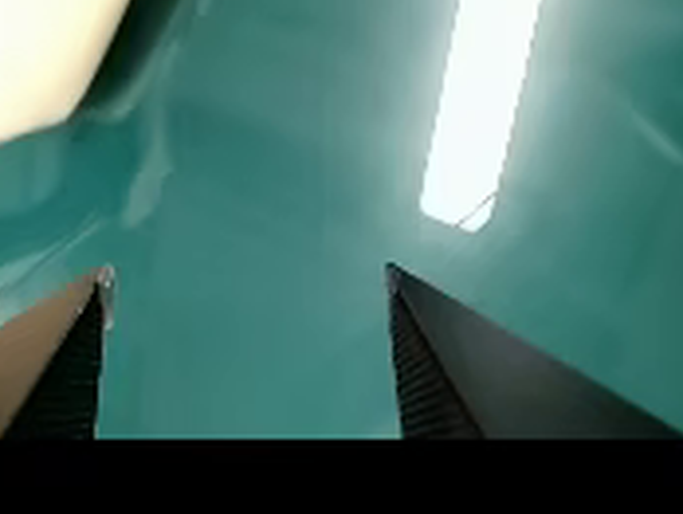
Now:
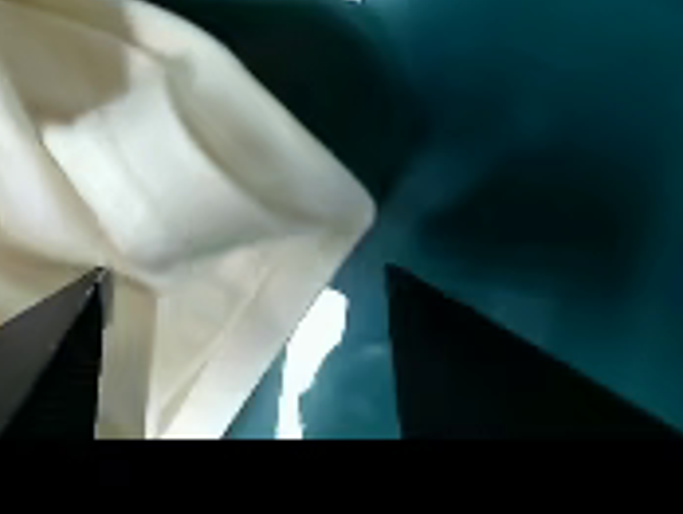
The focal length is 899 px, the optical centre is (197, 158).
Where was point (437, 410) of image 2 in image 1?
on the gripper
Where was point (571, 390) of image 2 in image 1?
on the gripper
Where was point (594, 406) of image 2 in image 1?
on the gripper
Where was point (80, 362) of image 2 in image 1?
on the gripper
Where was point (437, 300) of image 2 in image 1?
on the gripper
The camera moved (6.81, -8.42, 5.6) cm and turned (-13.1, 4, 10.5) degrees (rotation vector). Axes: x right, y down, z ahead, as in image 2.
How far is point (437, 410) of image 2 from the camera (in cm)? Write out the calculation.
Match in image 1: it moves with the camera, so can't triangulate
Estimated depth ≈ 13.4 cm
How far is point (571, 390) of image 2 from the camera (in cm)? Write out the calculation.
Match in image 1: it moves with the camera, so can't triangulate
Estimated depth ≈ 11.3 cm
